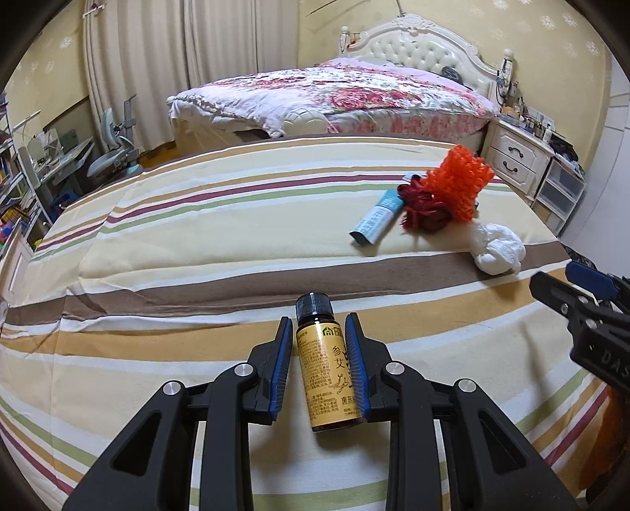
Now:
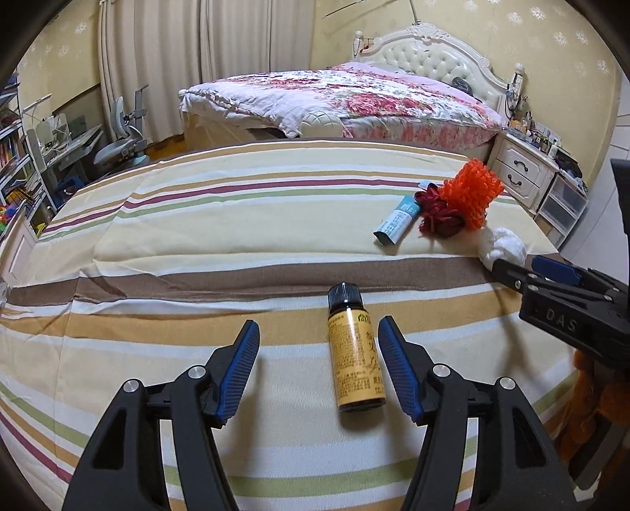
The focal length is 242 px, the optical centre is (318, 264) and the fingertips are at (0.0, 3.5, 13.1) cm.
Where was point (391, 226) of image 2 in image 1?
[368, 224]
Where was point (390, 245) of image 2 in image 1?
[368, 245]
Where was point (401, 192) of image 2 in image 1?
[383, 186]
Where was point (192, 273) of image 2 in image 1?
[166, 287]
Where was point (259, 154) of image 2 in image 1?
[236, 158]
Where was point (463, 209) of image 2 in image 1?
[449, 200]
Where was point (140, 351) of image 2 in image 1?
[119, 367]
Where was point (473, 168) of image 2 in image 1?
[456, 155]
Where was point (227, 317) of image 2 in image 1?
[197, 332]
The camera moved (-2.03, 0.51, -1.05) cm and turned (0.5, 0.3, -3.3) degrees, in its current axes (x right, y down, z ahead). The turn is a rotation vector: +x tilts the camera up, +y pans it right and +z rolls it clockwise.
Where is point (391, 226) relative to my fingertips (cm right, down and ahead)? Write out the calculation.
In image 1: (368, 224)
Lens distortion: too large to triangulate
Depth by eye ≈ 18.4 cm
Right of the camera ≈ 5.7 cm
Down from the camera ≈ -3.0 cm
Offset = (right, down, depth) - fingertips = (5.7, -3.0, 18.4) - (0.0, 3.5, 13.1) = (5.7, -6.5, 5.3) cm
Between the fingers? no
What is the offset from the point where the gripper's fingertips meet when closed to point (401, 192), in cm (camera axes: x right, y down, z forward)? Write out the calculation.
In image 1: (383, 186)
Lens distortion: too large to triangulate
Depth by eye ≈ 24.4 cm
Right of the camera ≈ 9.0 cm
Down from the camera ≈ -7.8 cm
Offset = (right, down, depth) - fingertips = (9.0, -7.8, 24.4) - (0.0, 3.5, 13.1) = (9.0, -11.3, 11.3) cm
Between the fingers? no
